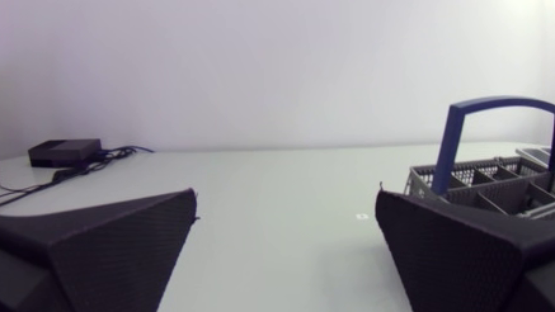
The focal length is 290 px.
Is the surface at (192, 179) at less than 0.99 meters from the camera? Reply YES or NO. YES
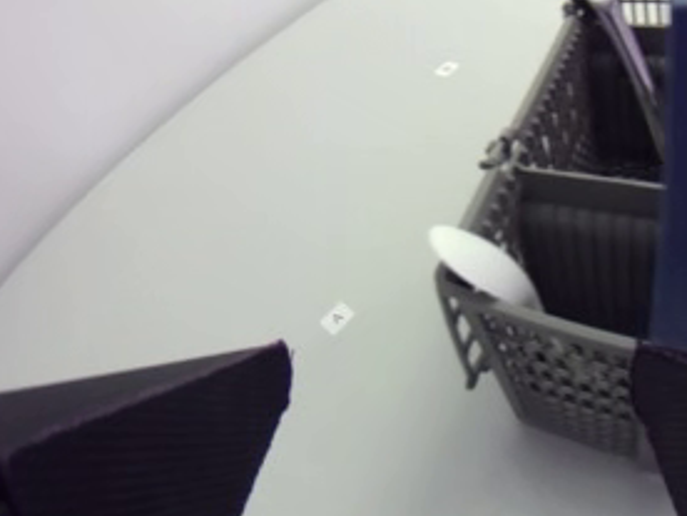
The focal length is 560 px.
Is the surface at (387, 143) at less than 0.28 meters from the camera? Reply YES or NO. NO
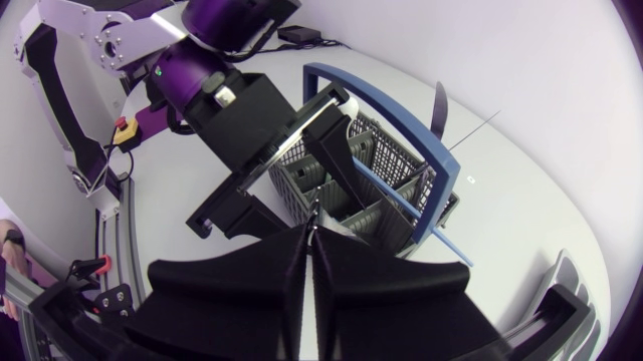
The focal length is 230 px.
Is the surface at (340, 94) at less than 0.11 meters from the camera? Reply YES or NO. NO
